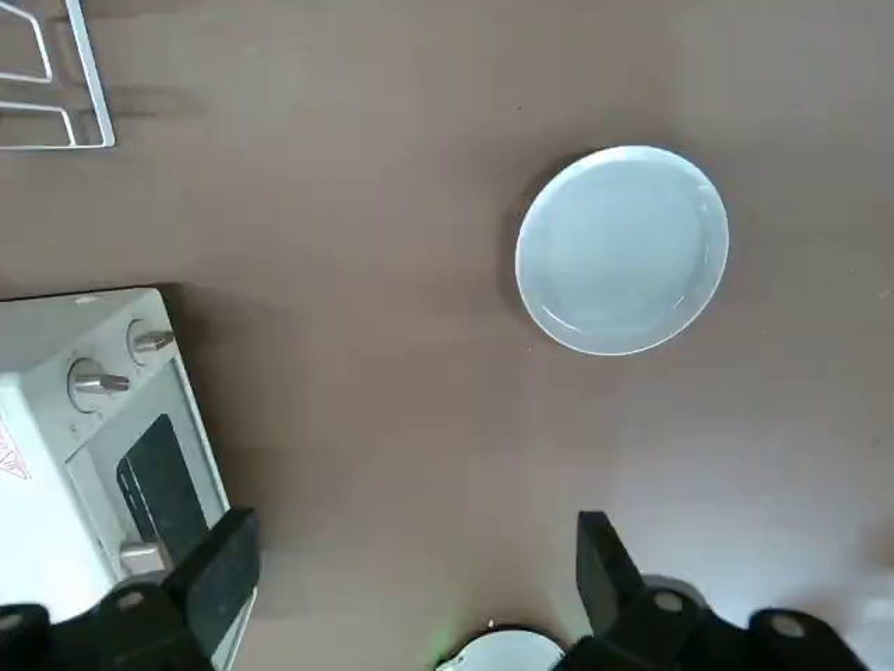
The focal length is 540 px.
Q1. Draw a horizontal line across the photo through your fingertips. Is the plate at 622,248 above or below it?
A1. above

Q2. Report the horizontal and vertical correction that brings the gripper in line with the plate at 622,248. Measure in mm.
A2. 156 to the right, then 93 up

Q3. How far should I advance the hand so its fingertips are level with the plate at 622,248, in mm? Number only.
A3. 343

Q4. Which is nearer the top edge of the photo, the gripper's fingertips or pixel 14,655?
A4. the gripper's fingertips

